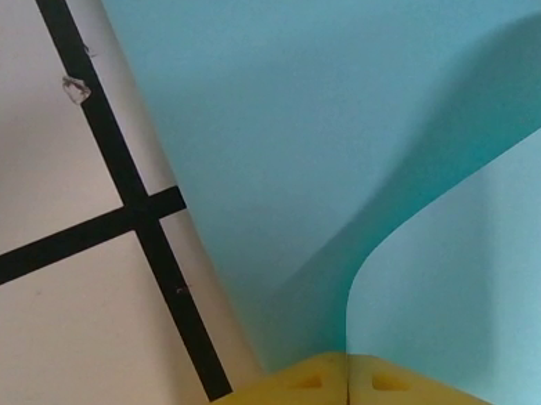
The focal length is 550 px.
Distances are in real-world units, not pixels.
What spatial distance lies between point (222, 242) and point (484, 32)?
2.68 inches

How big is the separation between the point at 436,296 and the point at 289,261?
3.0 centimetres

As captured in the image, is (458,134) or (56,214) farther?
(458,134)

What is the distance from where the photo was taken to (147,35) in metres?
0.09

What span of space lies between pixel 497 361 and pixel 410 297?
25 millimetres

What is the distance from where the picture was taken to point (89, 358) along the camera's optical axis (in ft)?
0.28

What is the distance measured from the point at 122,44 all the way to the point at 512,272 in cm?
8.4

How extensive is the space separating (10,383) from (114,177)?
3.3 cm

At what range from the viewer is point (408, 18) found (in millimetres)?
102

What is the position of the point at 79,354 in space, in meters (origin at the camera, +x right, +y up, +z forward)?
(-0.028, -0.023, 0.086)

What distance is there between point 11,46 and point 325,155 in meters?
0.05

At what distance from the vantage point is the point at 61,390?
0.09m

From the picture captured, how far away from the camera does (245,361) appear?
93mm

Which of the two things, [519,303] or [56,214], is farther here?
[519,303]

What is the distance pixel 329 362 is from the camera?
8.6 cm

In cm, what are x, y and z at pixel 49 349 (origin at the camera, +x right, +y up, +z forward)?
(-3.2, -2.1, 8.5)

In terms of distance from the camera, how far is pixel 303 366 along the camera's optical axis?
8.5cm

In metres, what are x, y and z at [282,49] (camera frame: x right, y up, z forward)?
(0.002, 0.027, 0.094)

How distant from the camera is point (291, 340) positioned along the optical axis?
0.310 feet

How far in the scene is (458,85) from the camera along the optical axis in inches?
4.15
